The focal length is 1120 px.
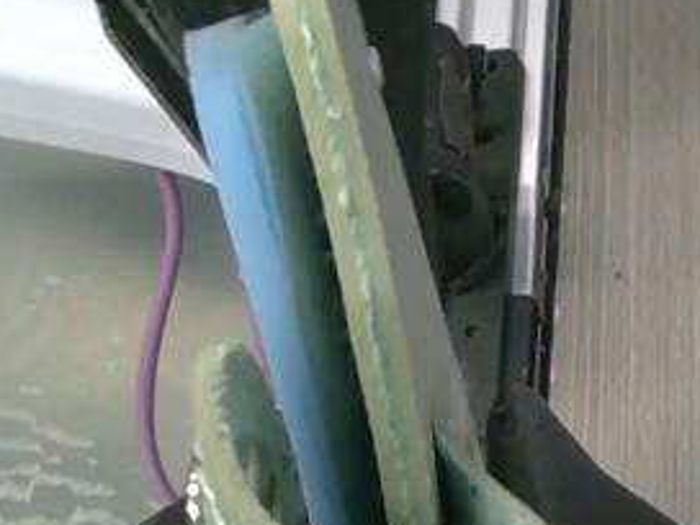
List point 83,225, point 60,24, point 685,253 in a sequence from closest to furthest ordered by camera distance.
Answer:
point 60,24 < point 685,253 < point 83,225

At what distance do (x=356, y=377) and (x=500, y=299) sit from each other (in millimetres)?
431

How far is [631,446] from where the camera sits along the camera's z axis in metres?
0.47

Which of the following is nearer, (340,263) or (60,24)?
(340,263)

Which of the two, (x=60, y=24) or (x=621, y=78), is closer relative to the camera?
(x=60, y=24)

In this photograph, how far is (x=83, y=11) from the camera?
1.243ft

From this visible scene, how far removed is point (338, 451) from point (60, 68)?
0.31 m

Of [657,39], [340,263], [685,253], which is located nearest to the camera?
[340,263]

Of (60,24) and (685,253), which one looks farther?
(685,253)

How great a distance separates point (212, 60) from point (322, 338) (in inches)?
0.93

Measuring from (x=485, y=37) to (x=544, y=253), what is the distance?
12.7 cm

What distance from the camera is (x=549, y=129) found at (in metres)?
0.55

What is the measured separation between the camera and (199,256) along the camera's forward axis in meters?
0.60

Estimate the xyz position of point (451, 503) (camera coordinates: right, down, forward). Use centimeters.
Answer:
(0.8, 1.9, 8.9)

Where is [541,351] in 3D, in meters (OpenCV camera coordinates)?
(0.090, 0.041, 0.513)

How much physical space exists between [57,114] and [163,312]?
0.732 feet

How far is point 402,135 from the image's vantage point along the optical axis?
6.62 inches

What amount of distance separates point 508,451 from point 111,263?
0.54m

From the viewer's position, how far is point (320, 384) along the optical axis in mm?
91

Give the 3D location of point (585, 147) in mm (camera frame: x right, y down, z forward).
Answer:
(115, -55, 533)

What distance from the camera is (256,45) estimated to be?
87mm

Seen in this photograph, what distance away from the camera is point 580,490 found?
0.10 meters

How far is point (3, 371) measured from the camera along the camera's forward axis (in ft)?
2.09
